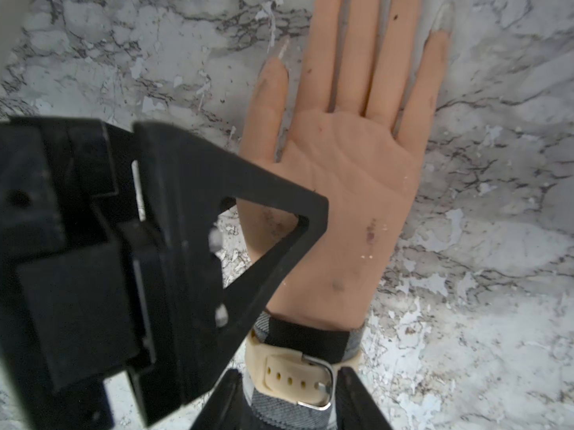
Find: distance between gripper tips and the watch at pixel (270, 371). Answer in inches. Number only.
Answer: 0.9
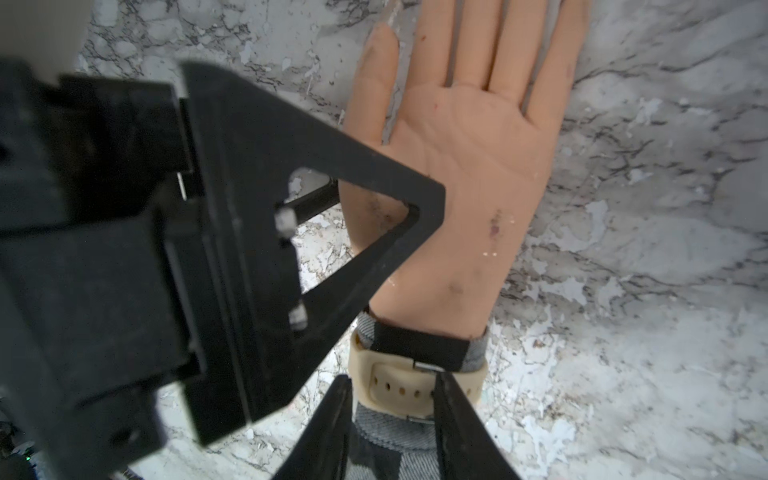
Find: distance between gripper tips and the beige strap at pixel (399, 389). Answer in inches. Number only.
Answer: 0.3
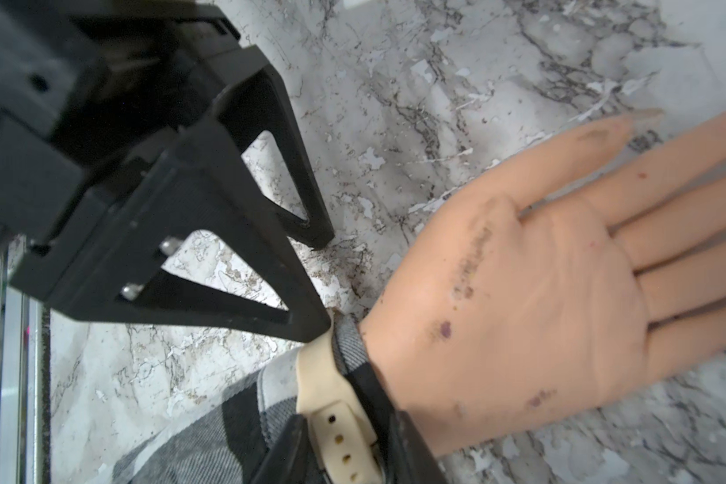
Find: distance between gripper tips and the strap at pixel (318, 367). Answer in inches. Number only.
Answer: 0.8
